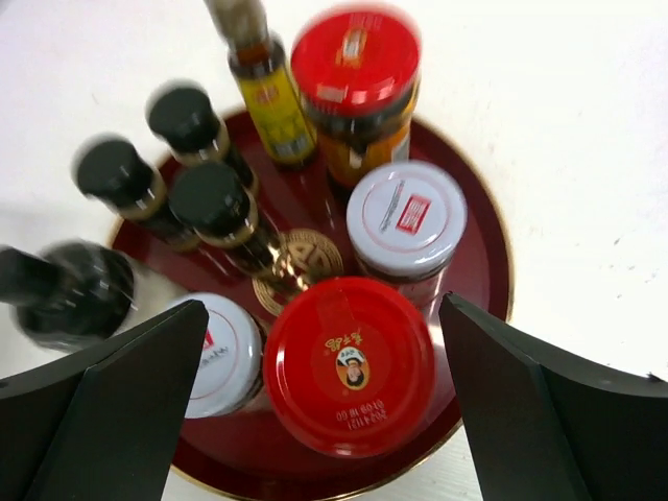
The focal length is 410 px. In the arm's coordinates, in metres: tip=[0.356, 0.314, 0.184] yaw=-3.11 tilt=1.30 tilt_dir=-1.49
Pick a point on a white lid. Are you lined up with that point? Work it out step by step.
White lid: pixel (407, 208)
Where the gripper would land if lowered straight down: (330, 320)
Gap right in the picture: about 0.035 m
Gap up in the picture: about 0.065 m
Picture right, in the arm's axes = (cos(yaw), sin(yaw)) = (cos(-3.11), sin(-3.11)) = (-1.000, -0.032)
Picture up, in the arm's axes = (-sin(yaw), cos(yaw)) = (0.032, -1.000)
Move = gap right * picture right + gap up * picture up = 0.035 * (-1.000, -0.032) + 0.065 * (0.032, -1.000) = (-0.033, -0.066) m
Goal = tip + move = (0.356, 0.314) + (-0.033, -0.066) = (0.323, 0.248) m
Length of the move = sqrt((-0.033)^2 + (-0.066)^2) = 0.074 m
Lined up (within 0.02 m)? 0.074 >= 0.02, so no
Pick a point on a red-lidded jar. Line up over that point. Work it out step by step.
Red-lidded jar: pixel (349, 371)
Where the gripper would land if lowered straight down: (330, 320)
Gap right in the picture: about 0.006 m
Gap up in the picture: about -0.020 m
Picture right, in the arm's axes = (cos(yaw), sin(yaw)) = (cos(-3.11), sin(-3.11)) = (-1.000, -0.032)
Picture up, in the arm's axes = (-sin(yaw), cos(yaw)) = (0.032, -1.000)
Move = gap right * picture right + gap up * picture up = 0.006 * (-1.000, -0.032) + (-0.020) * (0.032, -1.000) = (-0.007, 0.020) m
Goal = tip + move = (0.356, 0.314) + (-0.007, 0.020) = (0.349, 0.334) m
Length of the move = sqrt((-0.007)^2 + 0.020^2) = 0.021 m
Lined up already (within 0.02 m)? 0.021 >= 0.02, so no
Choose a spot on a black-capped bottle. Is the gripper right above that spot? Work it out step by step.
Black-capped bottle: pixel (182, 117)
Where the gripper would land if lowered straight down: (330, 320)
Gap right in the picture: about -0.093 m
Gap up in the picture: about 0.133 m
Picture right, in the arm's axes = (cos(yaw), sin(yaw)) = (cos(-3.11), sin(-3.11)) = (-1.000, -0.032)
Picture up, in the arm's axes = (-sin(yaw), cos(yaw)) = (0.032, -1.000)
Move = gap right * picture right + gap up * picture up = -0.093 * (-1.000, -0.032) + 0.133 * (0.032, -1.000) = (0.097, -0.130) m
Goal = tip + move = (0.356, 0.314) + (0.097, -0.130) = (0.453, 0.184) m
Length of the move = sqrt(0.097^2 + (-0.130)^2) = 0.162 m
Lined up (within 0.02 m)? 0.162 >= 0.02, so no
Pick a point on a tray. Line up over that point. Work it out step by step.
Tray: pixel (240, 456)
Where the gripper would land if lowered straight down: (330, 320)
Gap right in the picture: about -0.087 m
Gap up in the picture: about -0.054 m
Picture right, in the arm's axes = (cos(yaw), sin(yaw)) = (cos(-3.11), sin(-3.11)) = (-1.000, -0.032)
Picture up, in the arm's axes = (-sin(yaw), cos(yaw)) = (0.032, -1.000)
Move = gap right * picture right + gap up * picture up = -0.087 * (-1.000, -0.032) + (-0.054) * (0.032, -1.000) = (0.085, 0.057) m
Goal = tip + move = (0.356, 0.314) + (0.085, 0.057) = (0.441, 0.371) m
Length of the move = sqrt(0.085^2 + 0.057^2) = 0.102 m
Lined up already (within 0.02 m)? 0.102 >= 0.02, so no
